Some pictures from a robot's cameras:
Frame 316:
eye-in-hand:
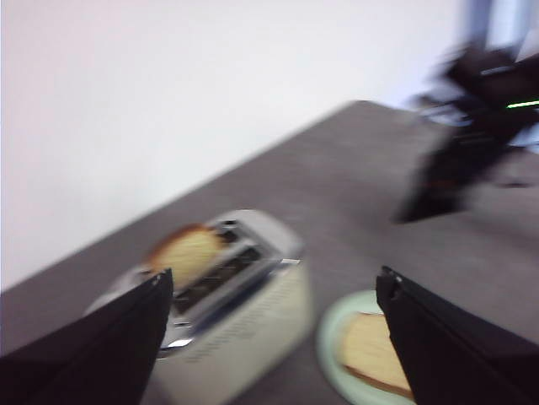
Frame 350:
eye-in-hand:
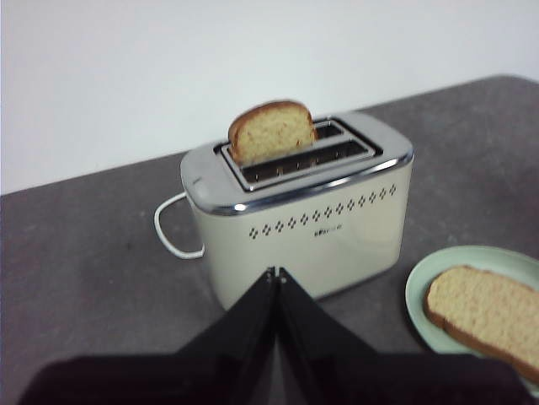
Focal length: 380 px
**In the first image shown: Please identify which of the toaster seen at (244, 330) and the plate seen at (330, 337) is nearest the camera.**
toaster

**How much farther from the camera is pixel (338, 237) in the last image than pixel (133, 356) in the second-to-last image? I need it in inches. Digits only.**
12.4

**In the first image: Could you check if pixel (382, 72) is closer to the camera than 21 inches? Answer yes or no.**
no

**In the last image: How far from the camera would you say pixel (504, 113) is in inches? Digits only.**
33.7

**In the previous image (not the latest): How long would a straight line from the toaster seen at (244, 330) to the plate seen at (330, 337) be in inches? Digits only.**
6.7

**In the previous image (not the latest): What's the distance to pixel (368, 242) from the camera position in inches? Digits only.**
29.5

